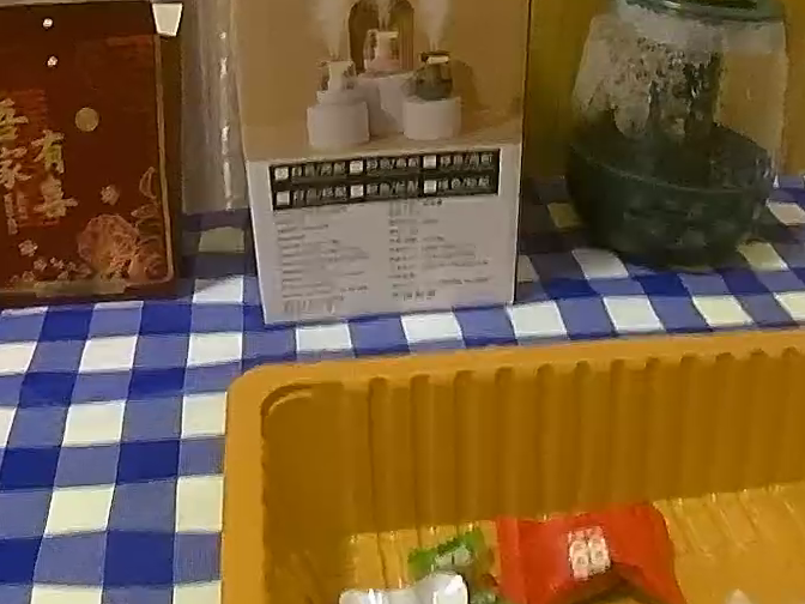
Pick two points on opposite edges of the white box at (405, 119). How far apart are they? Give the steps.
Actual size ≈ 13.2 cm
Edge pixels: (241, 127), (523, 114)
Size in pixels = √((523 − 241)² + (127 − 114)²) = 282 px
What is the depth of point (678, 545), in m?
0.346
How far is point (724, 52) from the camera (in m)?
0.432
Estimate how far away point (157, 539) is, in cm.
33.1
